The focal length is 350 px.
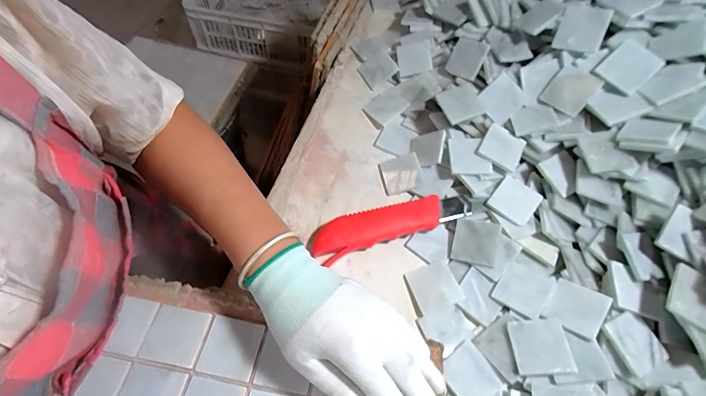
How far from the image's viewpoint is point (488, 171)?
417mm

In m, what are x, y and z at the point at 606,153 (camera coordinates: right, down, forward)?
(0.281, -0.049, 0.391)

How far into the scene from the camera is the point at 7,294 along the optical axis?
195mm

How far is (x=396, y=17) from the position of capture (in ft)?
2.030

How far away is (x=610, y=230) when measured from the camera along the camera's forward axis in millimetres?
399

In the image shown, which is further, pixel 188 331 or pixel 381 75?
pixel 381 75

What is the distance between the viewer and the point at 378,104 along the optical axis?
500 millimetres

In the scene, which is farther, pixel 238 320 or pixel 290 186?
pixel 290 186

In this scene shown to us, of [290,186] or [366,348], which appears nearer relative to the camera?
[366,348]

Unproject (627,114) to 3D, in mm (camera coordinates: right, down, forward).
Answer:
(311, -95, 400)

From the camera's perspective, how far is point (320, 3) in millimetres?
1186

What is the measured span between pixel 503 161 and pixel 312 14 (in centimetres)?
99.6

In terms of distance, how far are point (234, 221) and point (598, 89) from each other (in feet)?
1.416

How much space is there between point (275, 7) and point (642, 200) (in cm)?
117.8

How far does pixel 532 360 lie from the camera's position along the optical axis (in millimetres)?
323

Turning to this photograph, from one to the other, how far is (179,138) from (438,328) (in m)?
0.311

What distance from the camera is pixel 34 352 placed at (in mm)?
200

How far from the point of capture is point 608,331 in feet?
1.083

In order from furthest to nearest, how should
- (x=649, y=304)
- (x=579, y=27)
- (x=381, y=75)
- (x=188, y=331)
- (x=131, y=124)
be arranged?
(x=381, y=75), (x=579, y=27), (x=649, y=304), (x=188, y=331), (x=131, y=124)

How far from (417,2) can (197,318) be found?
0.574 meters

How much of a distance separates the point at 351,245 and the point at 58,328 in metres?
0.241

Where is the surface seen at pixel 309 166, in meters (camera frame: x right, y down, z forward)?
(-0.056, -0.040, 0.447)

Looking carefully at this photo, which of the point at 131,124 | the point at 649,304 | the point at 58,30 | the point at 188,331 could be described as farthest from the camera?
the point at 649,304
